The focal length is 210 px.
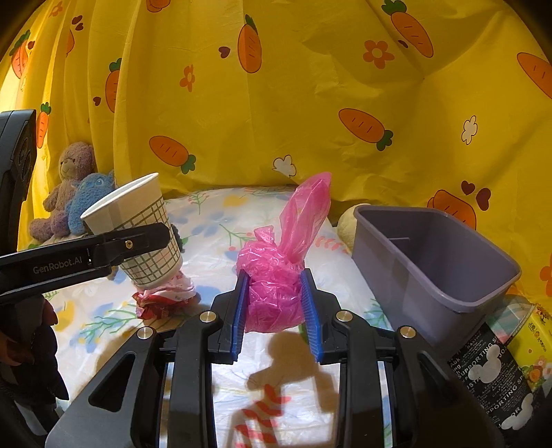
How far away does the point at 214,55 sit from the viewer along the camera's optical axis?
13.87 inches

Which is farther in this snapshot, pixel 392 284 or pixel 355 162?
pixel 355 162

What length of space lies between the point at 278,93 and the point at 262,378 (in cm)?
53.5

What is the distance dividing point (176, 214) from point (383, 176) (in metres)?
0.585

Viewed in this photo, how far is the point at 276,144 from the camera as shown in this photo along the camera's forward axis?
1.554 feet

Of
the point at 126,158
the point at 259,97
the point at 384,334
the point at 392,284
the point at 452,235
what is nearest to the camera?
the point at 384,334

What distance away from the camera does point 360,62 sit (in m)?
0.397

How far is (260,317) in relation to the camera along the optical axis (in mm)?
104

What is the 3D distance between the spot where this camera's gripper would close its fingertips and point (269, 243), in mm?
26

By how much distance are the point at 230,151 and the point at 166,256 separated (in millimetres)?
414

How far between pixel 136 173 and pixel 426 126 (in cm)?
81.3

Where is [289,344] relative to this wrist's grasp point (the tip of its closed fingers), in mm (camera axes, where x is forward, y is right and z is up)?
(66, 15, -86)

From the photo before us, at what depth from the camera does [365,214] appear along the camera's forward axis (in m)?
0.312

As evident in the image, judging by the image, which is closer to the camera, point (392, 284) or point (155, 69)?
point (392, 284)

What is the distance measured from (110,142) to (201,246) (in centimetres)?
50.3

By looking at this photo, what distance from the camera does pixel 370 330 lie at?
0.065m

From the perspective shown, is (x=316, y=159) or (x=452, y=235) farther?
(x=316, y=159)

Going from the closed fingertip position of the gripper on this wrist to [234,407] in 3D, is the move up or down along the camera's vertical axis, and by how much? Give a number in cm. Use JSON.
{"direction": "down", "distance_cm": 12.2}

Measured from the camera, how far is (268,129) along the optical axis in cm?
44.9

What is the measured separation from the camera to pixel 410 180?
1.700 feet

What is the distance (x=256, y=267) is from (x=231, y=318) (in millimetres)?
43

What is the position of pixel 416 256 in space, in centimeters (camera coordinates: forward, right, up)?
(36.2, 29.1, -6.2)

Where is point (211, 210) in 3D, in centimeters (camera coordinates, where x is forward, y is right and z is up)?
(48.8, -14.8, 3.6)

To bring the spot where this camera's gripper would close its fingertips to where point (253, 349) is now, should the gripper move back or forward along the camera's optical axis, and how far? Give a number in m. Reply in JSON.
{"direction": "forward", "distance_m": 0.063}

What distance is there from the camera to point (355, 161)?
0.550m

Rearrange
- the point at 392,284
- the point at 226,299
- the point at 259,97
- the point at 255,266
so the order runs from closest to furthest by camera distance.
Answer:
the point at 226,299 → the point at 255,266 → the point at 392,284 → the point at 259,97

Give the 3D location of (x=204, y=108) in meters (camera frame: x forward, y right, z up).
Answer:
(0.458, -0.176, 0.296)
